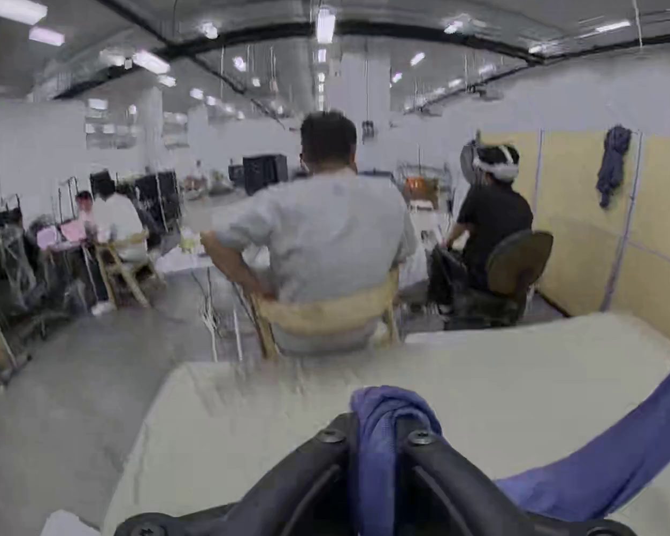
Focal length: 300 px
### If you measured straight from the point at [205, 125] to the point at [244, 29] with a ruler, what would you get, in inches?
114.1 in

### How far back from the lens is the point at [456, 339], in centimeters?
100.5 cm

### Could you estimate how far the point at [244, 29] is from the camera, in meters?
4.563 m

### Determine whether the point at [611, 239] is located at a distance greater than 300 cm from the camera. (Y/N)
N

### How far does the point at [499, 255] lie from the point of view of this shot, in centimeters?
132.1 cm

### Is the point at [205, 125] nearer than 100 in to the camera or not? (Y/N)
N

